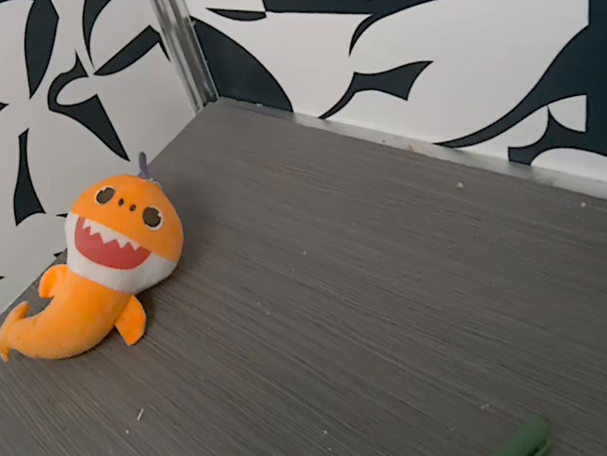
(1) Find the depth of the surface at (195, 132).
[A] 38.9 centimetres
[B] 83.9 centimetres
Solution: B
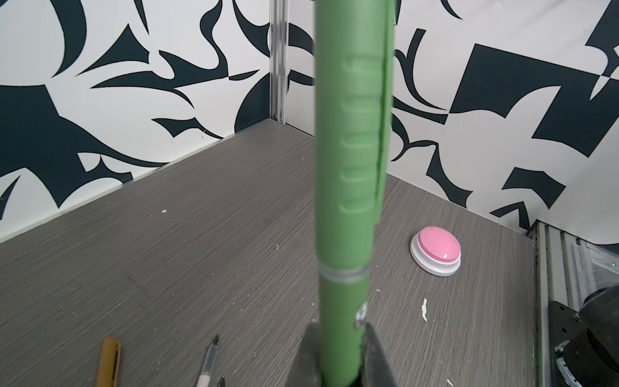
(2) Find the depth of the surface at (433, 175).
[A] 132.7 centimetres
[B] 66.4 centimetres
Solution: B
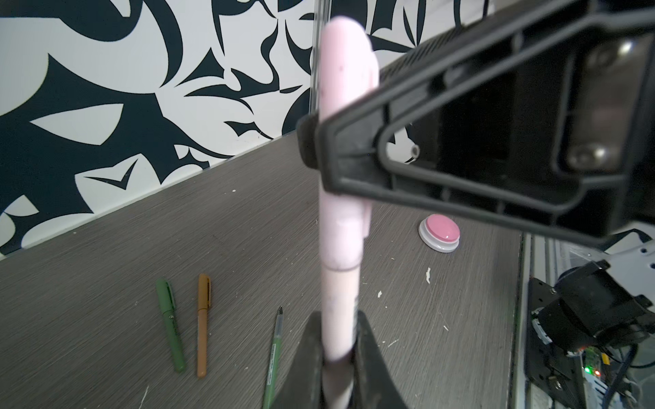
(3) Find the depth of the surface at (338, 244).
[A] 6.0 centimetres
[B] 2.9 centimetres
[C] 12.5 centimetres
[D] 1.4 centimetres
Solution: A
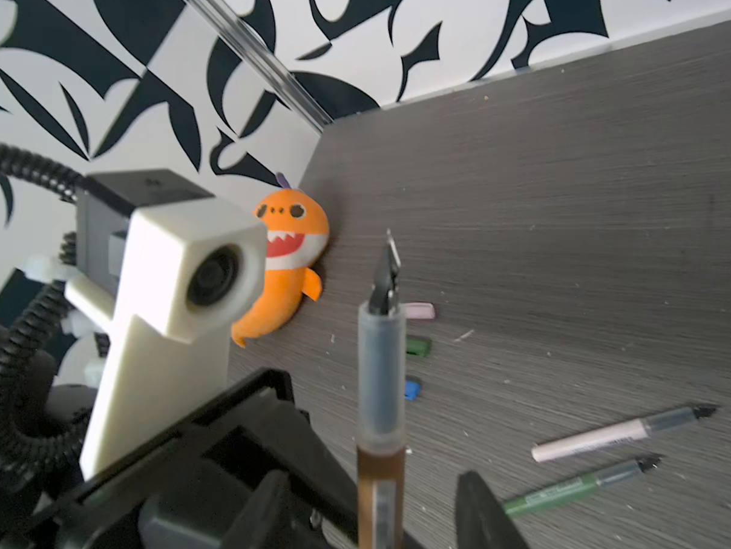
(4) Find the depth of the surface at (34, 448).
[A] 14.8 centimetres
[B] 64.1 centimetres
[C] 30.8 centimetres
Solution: A
